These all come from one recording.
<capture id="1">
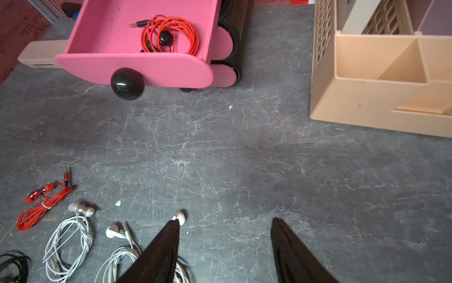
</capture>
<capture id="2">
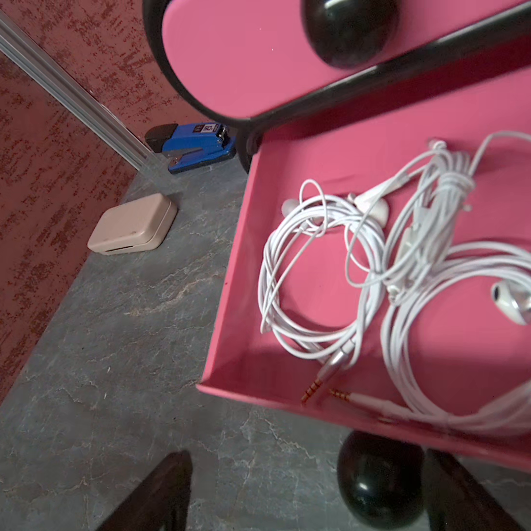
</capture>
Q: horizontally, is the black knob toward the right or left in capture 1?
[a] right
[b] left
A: b
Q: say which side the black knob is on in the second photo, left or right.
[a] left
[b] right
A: b
